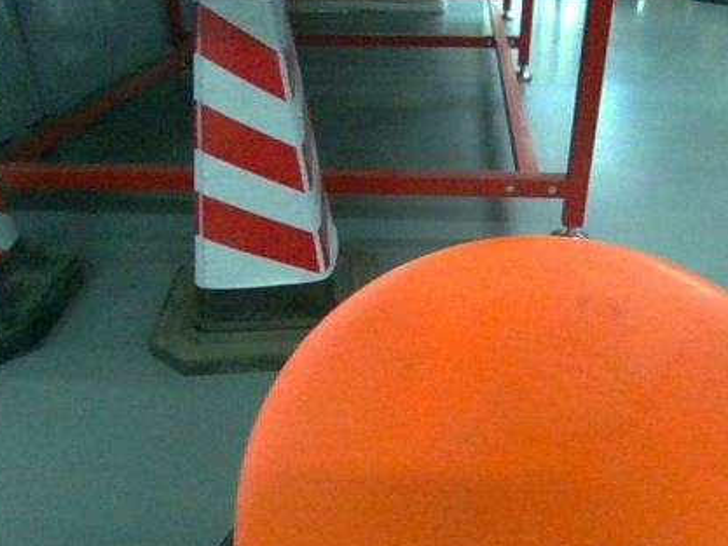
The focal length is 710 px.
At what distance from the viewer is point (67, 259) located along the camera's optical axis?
1317 millimetres

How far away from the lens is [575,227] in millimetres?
1398

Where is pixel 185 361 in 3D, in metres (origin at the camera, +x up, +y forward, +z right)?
(-0.134, 1.081, -0.264)

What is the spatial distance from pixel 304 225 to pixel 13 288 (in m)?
0.504

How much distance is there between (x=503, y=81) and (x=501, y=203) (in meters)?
0.620

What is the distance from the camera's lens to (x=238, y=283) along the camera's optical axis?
1.108 metres

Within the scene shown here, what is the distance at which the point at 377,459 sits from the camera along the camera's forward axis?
0.076m

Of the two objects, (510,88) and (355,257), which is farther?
(510,88)

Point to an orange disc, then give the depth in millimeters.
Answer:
(578, 480), 71 millimeters

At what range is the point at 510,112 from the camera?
1.765 metres

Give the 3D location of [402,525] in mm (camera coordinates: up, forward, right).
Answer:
(-26, 72, 4)

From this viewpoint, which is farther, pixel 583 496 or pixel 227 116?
pixel 227 116

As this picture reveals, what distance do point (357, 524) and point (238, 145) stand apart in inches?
39.28

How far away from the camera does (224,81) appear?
39.39 inches

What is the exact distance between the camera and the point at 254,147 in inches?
40.78

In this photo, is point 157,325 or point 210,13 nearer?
point 210,13

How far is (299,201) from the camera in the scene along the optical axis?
1069mm
